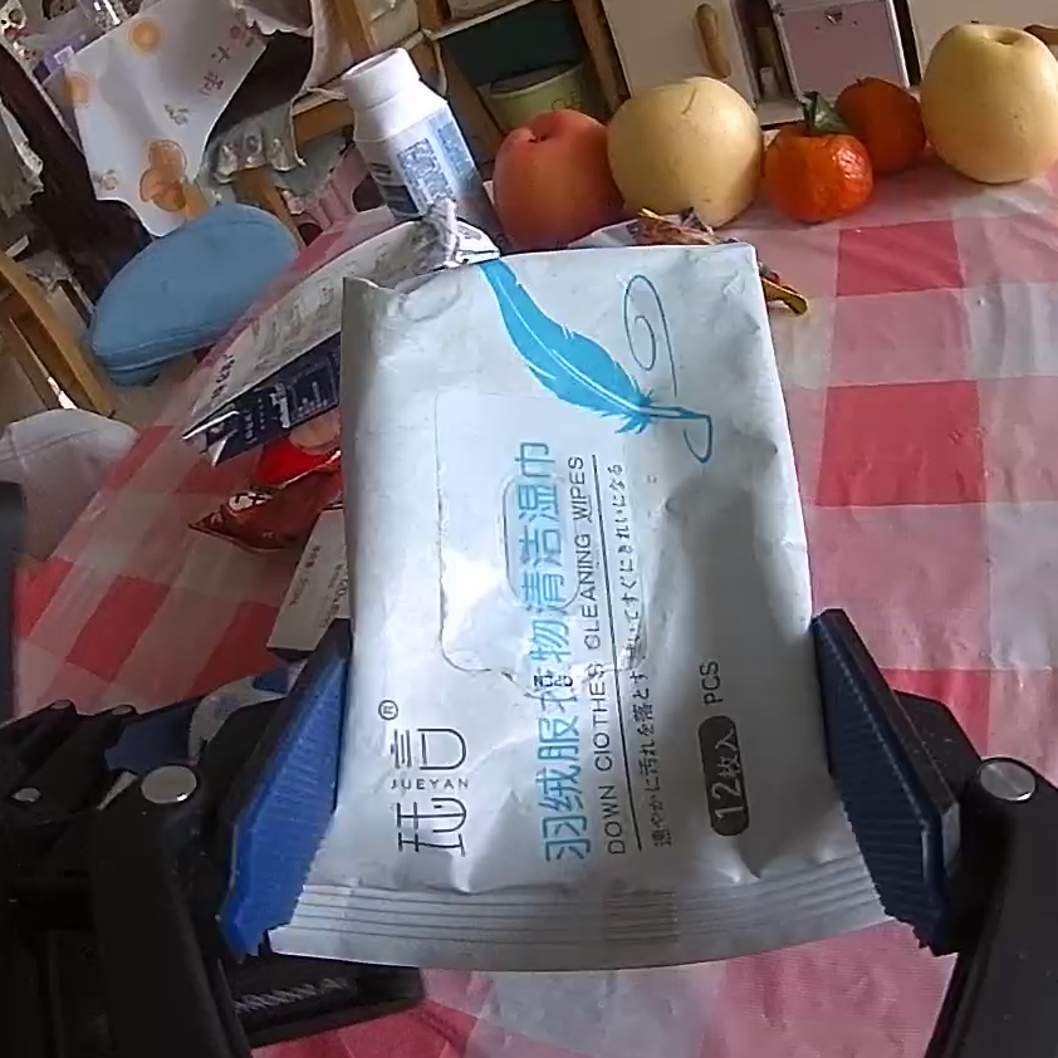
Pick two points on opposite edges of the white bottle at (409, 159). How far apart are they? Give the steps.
True span ~ 5.3 cm
Opposite edges: (373, 177), (462, 134)
Span in the image = sqrt((462 - 373)**2 + (177 - 134)**2) = 99 px
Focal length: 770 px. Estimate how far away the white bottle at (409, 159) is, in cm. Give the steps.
Distance = focal length * true span / span in the image = 770 * 5.3 / 99 = 41.2 cm
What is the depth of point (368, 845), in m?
0.096
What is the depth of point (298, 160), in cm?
142.0
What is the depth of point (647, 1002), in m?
0.143
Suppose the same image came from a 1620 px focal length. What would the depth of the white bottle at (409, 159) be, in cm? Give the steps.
Distance = focal length * true span / span in the image = 1620 * 5.3 / 99 = 86.7 cm
